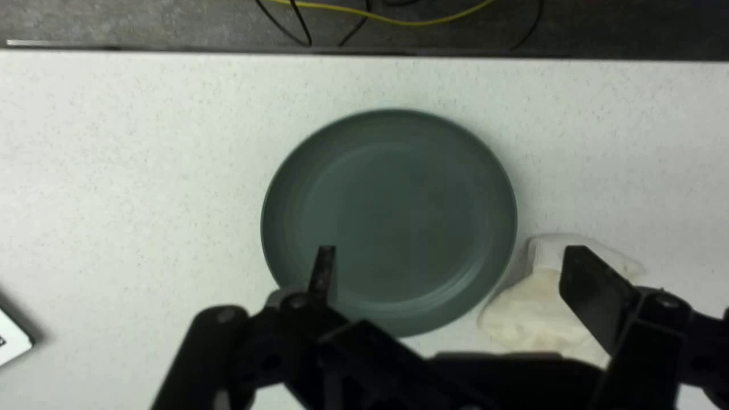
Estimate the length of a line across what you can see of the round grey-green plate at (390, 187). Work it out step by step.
Actual span: about 24.9 cm
Edge pixels: (281, 165), (504, 268)
Span in pixels = sqrt((504 - 281)^2 + (268 - 165)^2) = 246 px
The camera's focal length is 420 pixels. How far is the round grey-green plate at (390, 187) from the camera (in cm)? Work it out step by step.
Depth = focal length * actual span / span in pixels = 420 * 24.9 / 246 = 42.5 cm
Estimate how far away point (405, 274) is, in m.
0.464
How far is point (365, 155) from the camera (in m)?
0.413
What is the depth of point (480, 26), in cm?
117.4
